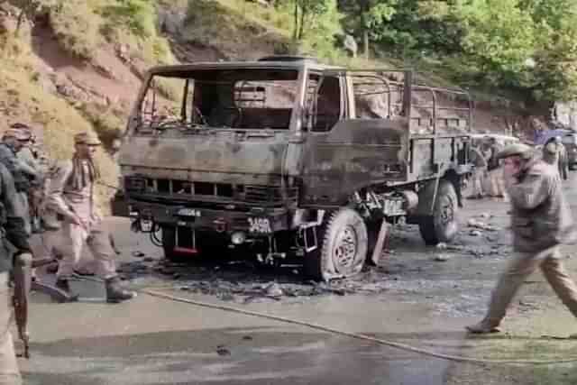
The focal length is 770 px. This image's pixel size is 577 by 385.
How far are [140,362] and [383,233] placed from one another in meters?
4.44

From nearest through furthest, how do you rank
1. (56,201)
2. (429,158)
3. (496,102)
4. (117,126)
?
1. (56,201)
2. (429,158)
3. (117,126)
4. (496,102)

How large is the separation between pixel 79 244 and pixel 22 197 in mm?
1651

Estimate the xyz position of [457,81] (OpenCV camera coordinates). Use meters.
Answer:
(7.06, -4.63, 32.25)

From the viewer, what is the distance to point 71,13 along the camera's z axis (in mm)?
17531

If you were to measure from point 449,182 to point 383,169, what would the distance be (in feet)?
11.2

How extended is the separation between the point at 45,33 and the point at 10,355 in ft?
48.4

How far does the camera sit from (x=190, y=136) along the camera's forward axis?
27.0 feet

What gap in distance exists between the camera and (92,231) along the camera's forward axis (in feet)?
23.7

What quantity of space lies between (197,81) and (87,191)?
2.59 m

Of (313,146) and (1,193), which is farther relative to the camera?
(313,146)

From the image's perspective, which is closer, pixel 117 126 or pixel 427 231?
pixel 427 231

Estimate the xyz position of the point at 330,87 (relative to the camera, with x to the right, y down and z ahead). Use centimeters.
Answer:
(47, -116, 859)

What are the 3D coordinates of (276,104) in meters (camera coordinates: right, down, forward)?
(-0.15, -1.06, 9.26)

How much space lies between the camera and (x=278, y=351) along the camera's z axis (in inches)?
228

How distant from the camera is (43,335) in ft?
20.1

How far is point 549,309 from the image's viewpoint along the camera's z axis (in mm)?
7125

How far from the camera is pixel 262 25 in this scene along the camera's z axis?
2480 cm

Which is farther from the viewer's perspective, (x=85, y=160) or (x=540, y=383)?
(x=85, y=160)

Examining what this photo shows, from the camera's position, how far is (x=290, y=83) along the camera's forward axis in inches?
327

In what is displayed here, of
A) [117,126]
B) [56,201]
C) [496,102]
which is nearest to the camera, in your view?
[56,201]

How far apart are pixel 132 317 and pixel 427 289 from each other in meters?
3.09

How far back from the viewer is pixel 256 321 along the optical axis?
21.7 ft
